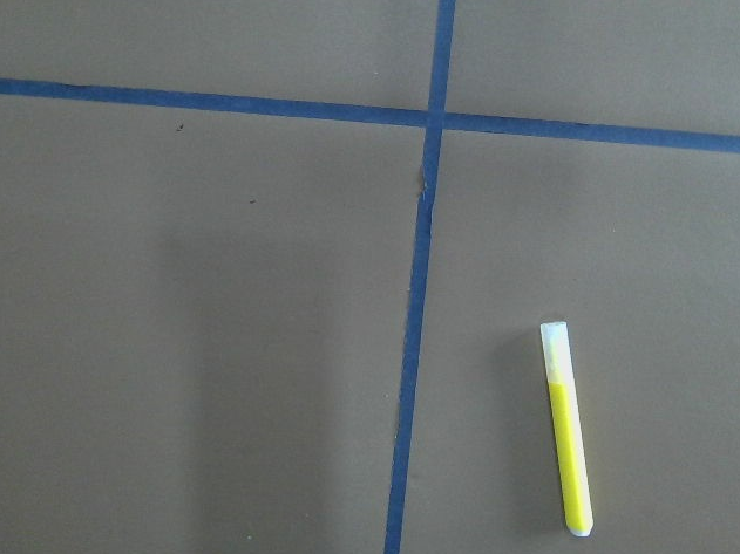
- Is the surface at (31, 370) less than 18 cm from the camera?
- no
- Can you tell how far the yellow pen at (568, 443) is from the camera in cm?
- ~33.5 cm
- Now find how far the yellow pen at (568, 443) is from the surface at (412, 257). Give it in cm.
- ~15.0 cm
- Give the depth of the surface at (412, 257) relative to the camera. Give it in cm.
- ~33.9 cm
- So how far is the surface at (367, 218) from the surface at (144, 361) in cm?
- ~17.1 cm
